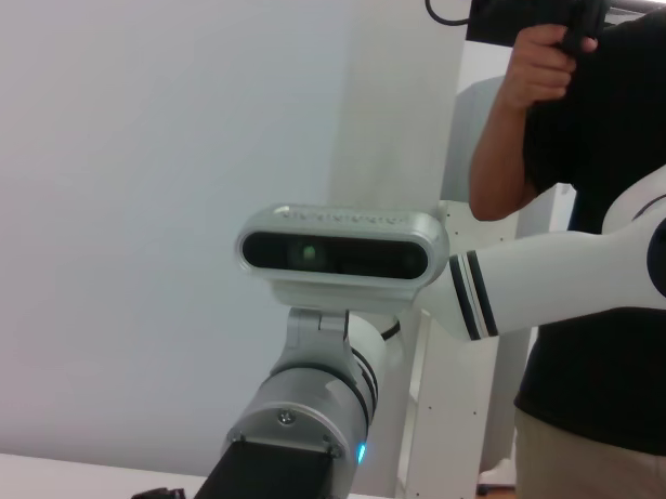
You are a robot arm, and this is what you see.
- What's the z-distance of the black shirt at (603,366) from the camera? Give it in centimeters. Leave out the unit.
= 76.2
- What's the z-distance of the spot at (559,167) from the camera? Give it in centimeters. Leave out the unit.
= 81.3
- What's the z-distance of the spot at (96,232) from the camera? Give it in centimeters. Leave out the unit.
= 70.4
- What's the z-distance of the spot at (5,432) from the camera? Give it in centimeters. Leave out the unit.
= 71.3
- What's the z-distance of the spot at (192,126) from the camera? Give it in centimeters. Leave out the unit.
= 70.1
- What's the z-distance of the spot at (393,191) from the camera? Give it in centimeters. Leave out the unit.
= 144.0
